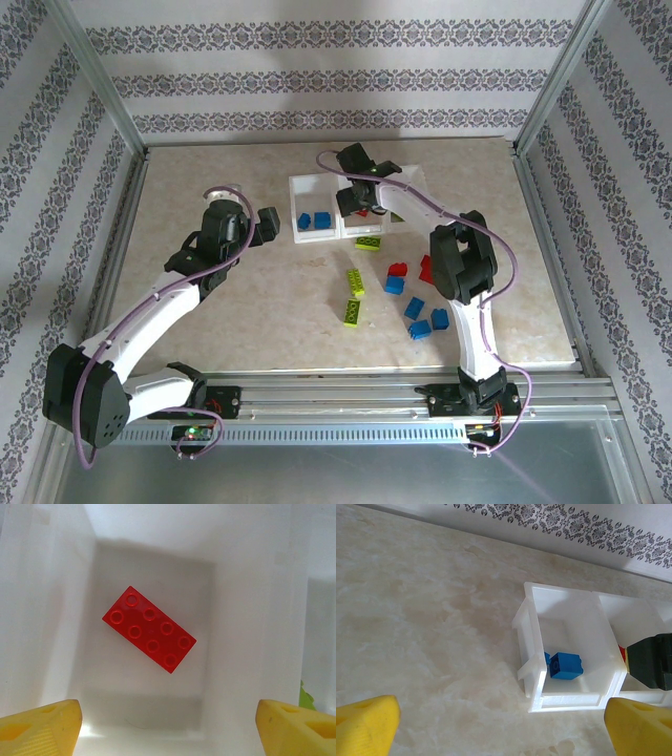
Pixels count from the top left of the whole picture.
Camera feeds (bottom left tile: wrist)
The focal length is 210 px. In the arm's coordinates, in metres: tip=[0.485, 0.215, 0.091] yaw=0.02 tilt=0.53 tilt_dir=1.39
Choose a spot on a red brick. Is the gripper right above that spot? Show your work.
Red brick: pixel (150, 636)
Spot straight below the gripper: (157, 681)
Gap right in the picture ≈ -0.007 m
Gap up in the picture ≈ 0.036 m
Picture right, in the arm's axes = (cos(yaw), sin(yaw)) = (cos(0.02), sin(0.02)) = (1.000, 0.020)
Picture up, in the arm's axes = (-sin(yaw), cos(yaw)) = (-0.020, 1.000)
Move = gap right * picture right + gap up * picture up = -0.007 * (1.000, 0.020) + 0.036 * (-0.020, 1.000) = (-0.008, 0.036) m
Goal = tip + move = (0.485, 0.215) + (-0.008, 0.036) = (0.477, 0.251) m
Distance to move = sqrt((-0.008)^2 + 0.036^2) = 0.037 m
Lined up (within 0.02 m)? 0.037 >= 0.02, so no
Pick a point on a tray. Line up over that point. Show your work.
Tray: pixel (246, 609)
Spot straight below the gripper: (157, 681)
Gap right in the picture ≈ 0.049 m
Gap up in the picture ≈ 0.051 m
Picture right, in the arm's axes = (cos(yaw), sin(yaw)) = (cos(0.02), sin(0.02)) = (1.000, 0.020)
Picture up, in the arm's axes = (-sin(yaw), cos(yaw)) = (-0.020, 1.000)
Move = gap right * picture right + gap up * picture up = 0.049 * (1.000, 0.020) + 0.051 * (-0.020, 1.000) = (0.048, 0.052) m
Goal = tip + move = (0.485, 0.215) + (0.048, 0.052) = (0.533, 0.267) m
Distance to move = sqrt(0.048^2 + 0.052^2) = 0.071 m
Lined up to begin with (within 0.02 m)? 0.071 >= 0.02, so no
